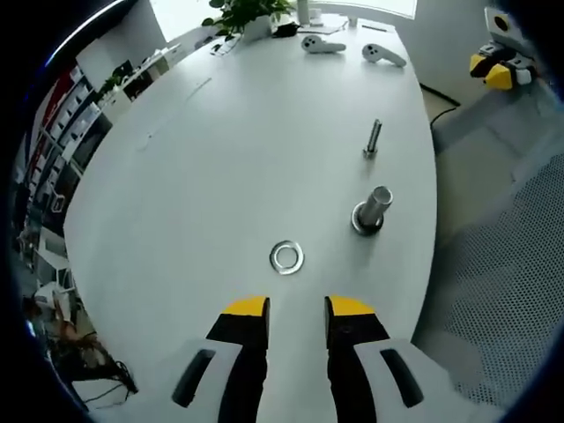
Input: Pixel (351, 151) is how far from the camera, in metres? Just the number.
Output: 0.244
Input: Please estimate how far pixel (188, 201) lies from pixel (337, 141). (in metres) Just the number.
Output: 0.237
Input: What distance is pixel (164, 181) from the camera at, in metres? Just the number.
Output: 0.271
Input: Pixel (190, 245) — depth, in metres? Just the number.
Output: 0.220
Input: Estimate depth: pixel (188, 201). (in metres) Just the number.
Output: 0.246
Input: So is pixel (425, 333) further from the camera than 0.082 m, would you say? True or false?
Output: True.
